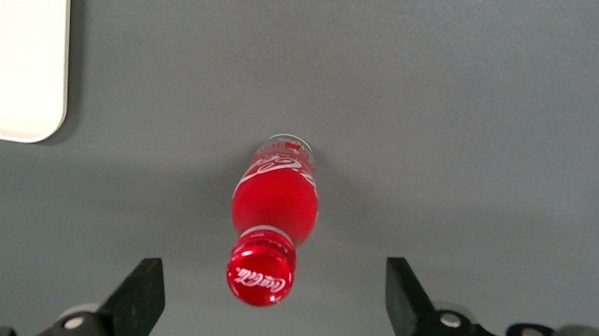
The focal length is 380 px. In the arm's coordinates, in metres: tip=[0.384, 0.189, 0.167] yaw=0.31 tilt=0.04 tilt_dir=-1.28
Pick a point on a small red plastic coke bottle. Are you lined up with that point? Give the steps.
Small red plastic coke bottle: at (275, 200)
Where the gripper would land: (271, 265)
Error right in the picture ≈ 0.000 m
Error up in the picture ≈ 0.009 m
Picture right, in the arm's axes = (cos(yaw), sin(yaw)) = (cos(0.31), sin(0.31)) = (0.952, 0.305)
Picture up, in the arm's axes = (-sin(yaw), cos(yaw)) = (-0.305, 0.952)
Move = error right * picture right + error up * picture up = 0.000 * (0.952, 0.305) + 0.009 * (-0.305, 0.952) = (-0.003, 0.009) m
New position = tip + move = (0.384, 0.189) + (-0.003, 0.009) = (0.381, 0.198) m
Length of the move = sqrt((-0.003)^2 + 0.009^2) = 0.009 m
Lined up (within 0.02 m)? 0.009 < 0.02, so yes
